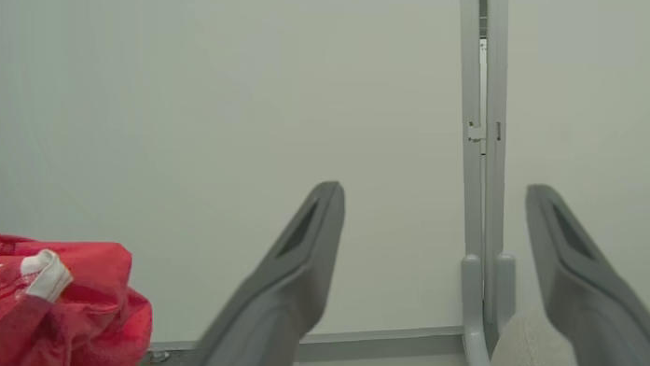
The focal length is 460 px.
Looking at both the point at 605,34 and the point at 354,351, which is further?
the point at 354,351

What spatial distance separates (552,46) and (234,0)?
0.552 meters

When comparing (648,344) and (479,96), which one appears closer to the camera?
(648,344)

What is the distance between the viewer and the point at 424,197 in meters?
0.838

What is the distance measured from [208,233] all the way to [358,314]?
32.9 cm

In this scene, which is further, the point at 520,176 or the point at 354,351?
the point at 354,351

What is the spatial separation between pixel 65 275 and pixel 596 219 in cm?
81.6

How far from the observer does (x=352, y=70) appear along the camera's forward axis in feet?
2.612

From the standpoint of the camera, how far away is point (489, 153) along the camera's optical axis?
0.792 meters

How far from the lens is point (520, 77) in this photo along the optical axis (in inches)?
29.39

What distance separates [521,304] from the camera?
84.7cm

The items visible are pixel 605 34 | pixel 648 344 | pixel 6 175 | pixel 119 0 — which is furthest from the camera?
pixel 6 175

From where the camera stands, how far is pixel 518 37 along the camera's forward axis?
730 mm

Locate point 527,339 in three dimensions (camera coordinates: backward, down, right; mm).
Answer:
(-466, 171, 217)

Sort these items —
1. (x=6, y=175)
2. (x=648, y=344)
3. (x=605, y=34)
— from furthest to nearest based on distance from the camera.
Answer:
(x=6, y=175), (x=605, y=34), (x=648, y=344)

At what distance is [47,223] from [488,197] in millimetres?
834

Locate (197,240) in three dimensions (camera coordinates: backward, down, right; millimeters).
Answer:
(-932, 108, -236)

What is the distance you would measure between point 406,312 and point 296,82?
1.618 ft

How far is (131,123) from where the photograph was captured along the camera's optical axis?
885mm

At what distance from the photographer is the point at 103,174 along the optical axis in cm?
92.0

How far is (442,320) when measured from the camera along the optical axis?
901 mm

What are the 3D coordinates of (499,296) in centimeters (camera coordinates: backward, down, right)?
(-84.7, 22.3, 33.7)

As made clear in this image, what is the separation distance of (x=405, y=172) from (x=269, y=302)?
30.15 inches
